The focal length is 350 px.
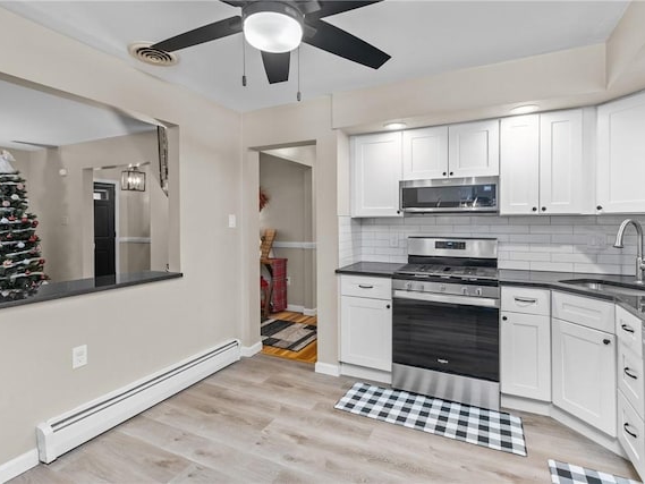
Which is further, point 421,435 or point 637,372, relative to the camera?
point 421,435

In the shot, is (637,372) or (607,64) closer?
(637,372)

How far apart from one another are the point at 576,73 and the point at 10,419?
388 centimetres

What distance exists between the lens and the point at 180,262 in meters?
3.01

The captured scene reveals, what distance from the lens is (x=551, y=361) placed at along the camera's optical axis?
2.32 meters

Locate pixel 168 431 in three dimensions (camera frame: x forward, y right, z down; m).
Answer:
(2.32, -0.99, 1.22)

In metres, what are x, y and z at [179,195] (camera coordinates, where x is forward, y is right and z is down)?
(2.98, -1.18, -0.39)

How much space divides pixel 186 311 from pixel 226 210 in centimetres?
101

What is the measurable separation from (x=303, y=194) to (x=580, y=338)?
382cm

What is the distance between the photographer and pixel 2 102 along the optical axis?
338 cm

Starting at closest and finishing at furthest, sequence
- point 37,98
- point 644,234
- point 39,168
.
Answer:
point 644,234
point 37,98
point 39,168

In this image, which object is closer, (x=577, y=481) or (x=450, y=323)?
(x=577, y=481)

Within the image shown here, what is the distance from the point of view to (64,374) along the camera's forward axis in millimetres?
2177

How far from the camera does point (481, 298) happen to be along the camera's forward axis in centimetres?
248

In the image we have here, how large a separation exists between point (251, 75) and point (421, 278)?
2.01 m

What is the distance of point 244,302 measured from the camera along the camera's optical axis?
3.68m

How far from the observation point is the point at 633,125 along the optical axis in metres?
2.19

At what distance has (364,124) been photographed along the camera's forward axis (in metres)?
2.92

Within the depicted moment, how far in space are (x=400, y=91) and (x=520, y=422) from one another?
253 cm

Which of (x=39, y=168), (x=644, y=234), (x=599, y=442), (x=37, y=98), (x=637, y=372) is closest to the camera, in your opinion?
(x=637, y=372)

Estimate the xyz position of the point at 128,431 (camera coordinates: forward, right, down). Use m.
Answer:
(2.33, -1.25, 1.23)

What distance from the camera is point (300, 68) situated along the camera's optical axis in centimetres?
256

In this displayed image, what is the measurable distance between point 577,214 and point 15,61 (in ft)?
11.9
